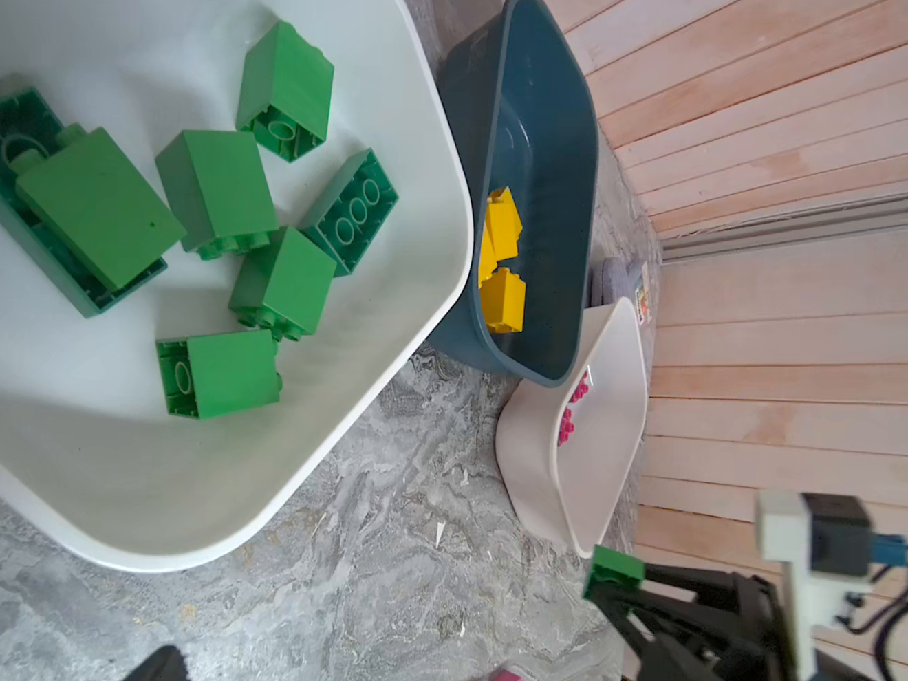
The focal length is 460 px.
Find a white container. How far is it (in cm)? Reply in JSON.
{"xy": [552, 474], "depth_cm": 37.1}
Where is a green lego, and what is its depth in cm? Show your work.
Location: (285, 70)
Opposite edges: (242, 84), (331, 97)
Apparent span = √((331 - 242)² + (97 - 84)²) = 90 px
Physical span ≈ 4.2 cm
Depth = focal length · physical span / apparent span = 460 · 4.2 / 90 = 21.5 cm
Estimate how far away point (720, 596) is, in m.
0.30
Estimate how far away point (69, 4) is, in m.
0.14
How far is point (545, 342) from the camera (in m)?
0.40
